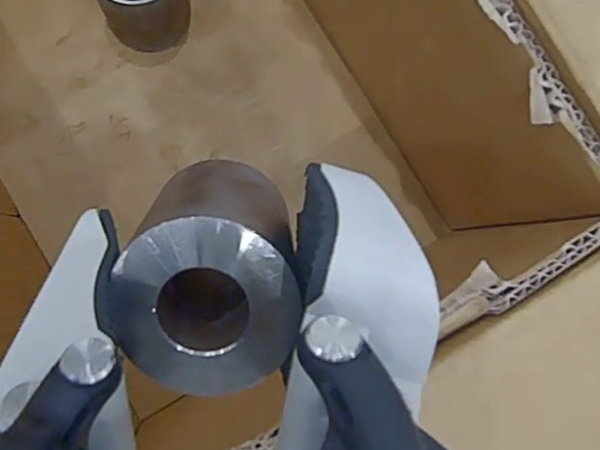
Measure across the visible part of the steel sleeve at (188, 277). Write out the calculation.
True size ≈ 3.2 cm
Endpoints: (111, 277), (295, 277)
Apparent size = 295 - 111 = 184 px
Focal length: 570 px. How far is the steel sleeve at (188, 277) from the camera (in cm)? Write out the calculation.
Distance from the camera = focal length * true size / apparent size = 570 * 3.2 / 184 = 9.9 cm
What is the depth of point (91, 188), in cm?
33.9
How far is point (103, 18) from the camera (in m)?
0.347
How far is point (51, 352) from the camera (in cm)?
9.2
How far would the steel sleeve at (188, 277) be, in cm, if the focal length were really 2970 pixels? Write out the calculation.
Distance from the camera = focal length * true size / apparent size = 2970 * 3.2 / 184 = 51.7 cm
